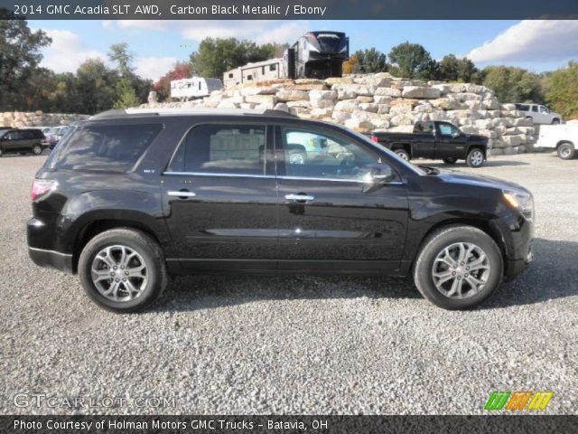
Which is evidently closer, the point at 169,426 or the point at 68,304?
the point at 169,426

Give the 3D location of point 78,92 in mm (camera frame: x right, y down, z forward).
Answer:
(-33239, -19573, 67312)

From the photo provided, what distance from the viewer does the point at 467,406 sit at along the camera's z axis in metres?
2.64

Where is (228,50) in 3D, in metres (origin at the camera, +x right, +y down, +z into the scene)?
(-11.21, -30.65, 78.56)

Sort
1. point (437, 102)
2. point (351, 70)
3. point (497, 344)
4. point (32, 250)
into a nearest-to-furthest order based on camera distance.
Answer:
point (497, 344) < point (32, 250) < point (437, 102) < point (351, 70)

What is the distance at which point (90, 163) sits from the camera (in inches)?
156

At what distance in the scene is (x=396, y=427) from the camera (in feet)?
8.02

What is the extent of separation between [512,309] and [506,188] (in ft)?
3.77

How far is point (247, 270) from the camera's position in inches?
158

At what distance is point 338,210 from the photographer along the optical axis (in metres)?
3.85

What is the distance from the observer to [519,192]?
415cm

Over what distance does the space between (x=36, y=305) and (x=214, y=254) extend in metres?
1.79

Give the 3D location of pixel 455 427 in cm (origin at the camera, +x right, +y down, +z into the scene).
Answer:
(95, 120, 245)

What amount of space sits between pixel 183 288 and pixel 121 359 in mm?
1428

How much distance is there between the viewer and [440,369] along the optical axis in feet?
9.95

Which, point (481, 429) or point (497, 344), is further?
point (497, 344)

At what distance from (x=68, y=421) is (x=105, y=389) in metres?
0.32

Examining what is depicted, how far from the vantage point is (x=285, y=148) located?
396 cm

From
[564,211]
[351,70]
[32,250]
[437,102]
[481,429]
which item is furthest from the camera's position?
[351,70]

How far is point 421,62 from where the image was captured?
6869 cm

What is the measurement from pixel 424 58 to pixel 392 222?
237 feet

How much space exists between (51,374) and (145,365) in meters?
0.62

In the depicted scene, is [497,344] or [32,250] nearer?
[497,344]
